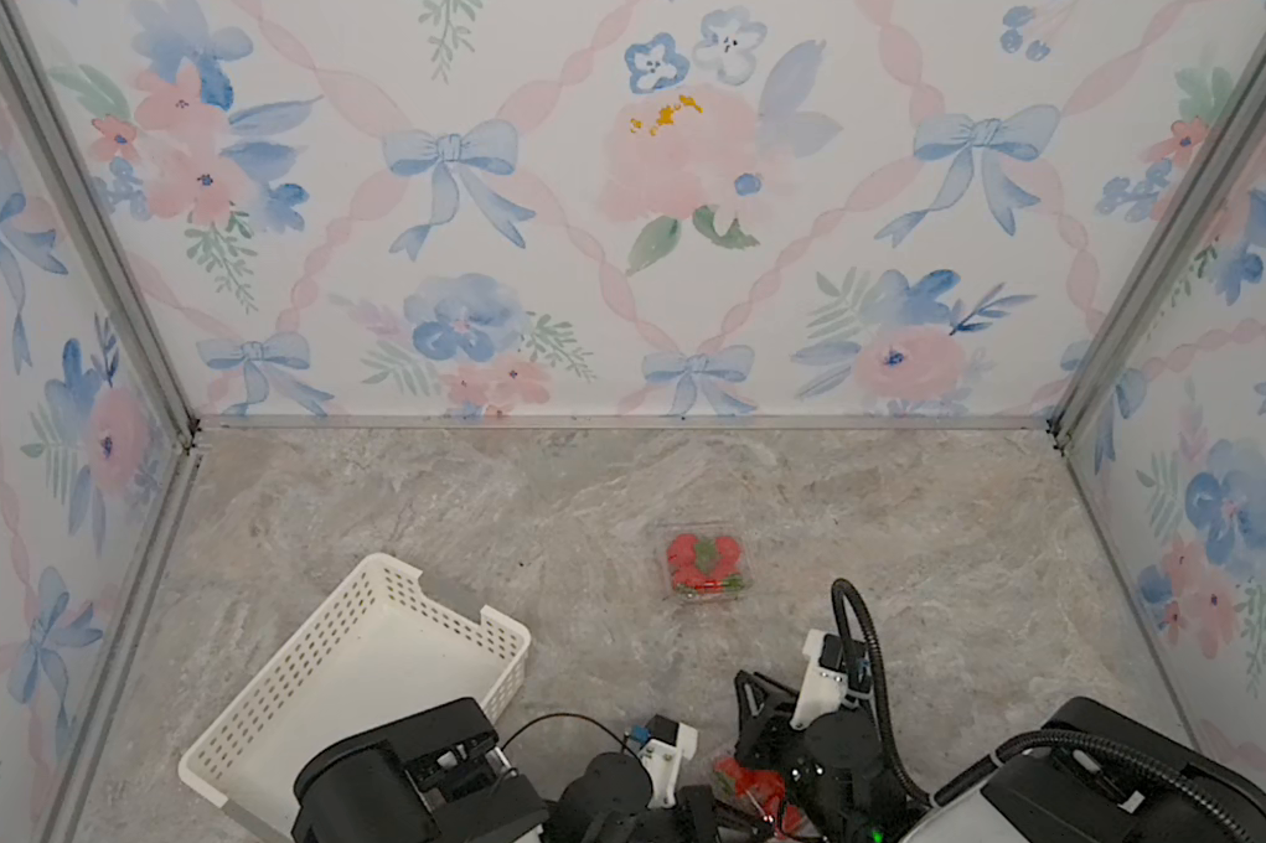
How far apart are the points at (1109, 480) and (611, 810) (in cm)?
86.3
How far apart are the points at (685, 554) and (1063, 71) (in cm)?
61.7
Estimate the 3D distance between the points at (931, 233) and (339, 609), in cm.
78.2
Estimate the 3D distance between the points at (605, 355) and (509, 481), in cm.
20.5
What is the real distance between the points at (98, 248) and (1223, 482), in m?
1.244
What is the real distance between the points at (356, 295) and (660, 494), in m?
0.445
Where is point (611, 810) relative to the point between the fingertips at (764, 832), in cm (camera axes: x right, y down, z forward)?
-14.9, -6.6, -14.4
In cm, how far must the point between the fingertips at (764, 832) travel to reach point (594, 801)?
22.8
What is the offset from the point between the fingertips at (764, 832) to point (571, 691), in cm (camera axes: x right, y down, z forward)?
-18.1, -10.9, 12.2
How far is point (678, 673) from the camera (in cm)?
100.4
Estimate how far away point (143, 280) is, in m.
1.097
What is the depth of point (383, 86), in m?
0.934
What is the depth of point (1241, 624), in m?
0.953
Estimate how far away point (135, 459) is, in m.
1.179
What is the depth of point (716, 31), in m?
0.891
